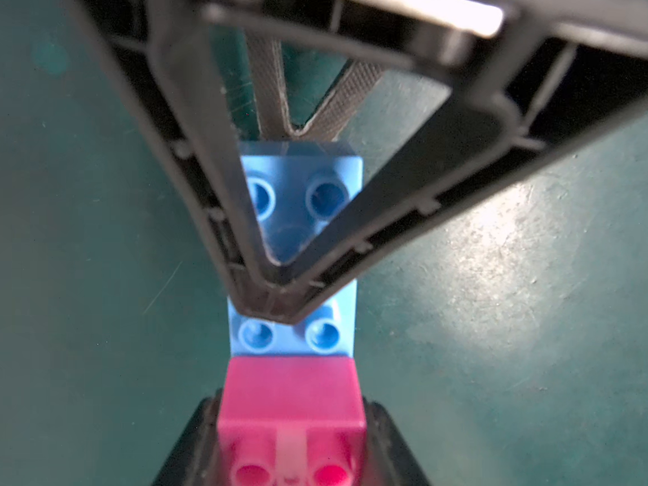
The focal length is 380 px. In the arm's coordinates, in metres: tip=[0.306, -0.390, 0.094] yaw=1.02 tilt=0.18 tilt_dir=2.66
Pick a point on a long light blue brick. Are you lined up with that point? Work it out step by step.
Long light blue brick: at (290, 201)
Where the gripper would land: (297, 426)
Error right in the image ≈ -0.002 m
Error up in the image ≈ 0.053 m
Image right, in the arm's axes = (cos(yaw), sin(yaw)) = (cos(1.02), sin(1.02)) = (0.523, 0.852)
Image up, in the arm's axes = (-sin(yaw), cos(yaw)) = (-0.852, 0.523)
Move = error right * image right + error up * image up = -0.002 * (0.523, 0.852) + 0.053 * (-0.852, 0.523) = (-0.046, 0.026) m
Goal = tip + move = (0.306, -0.390) + (-0.046, 0.026) = (0.260, -0.364) m
Length of the move = sqrt((-0.046)^2 + 0.026^2) = 0.053 m
Lined up (within 0.02 m)? 0.053 >= 0.02, so no
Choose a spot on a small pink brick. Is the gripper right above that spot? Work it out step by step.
Small pink brick: at (290, 388)
Where the gripper would land: (297, 426)
Error right in the image ≈ -0.002 m
Error up in the image ≈ 0.015 m
Image right, in the arm's axes = (cos(yaw), sin(yaw)) = (cos(1.02), sin(1.02)) = (0.523, 0.852)
Image up, in the arm's axes = (-sin(yaw), cos(yaw)) = (-0.852, 0.523)
Move = error right * image right + error up * image up = -0.002 * (0.523, 0.852) + 0.015 * (-0.852, 0.523) = (-0.014, 0.006) m
Goal = tip + move = (0.306, -0.390) + (-0.014, 0.006) = (0.292, -0.384) m
Length of the move = sqrt((-0.014)^2 + 0.006^2) = 0.015 m
Lined up (within 0.02 m)? 0.015 < 0.02, so yes
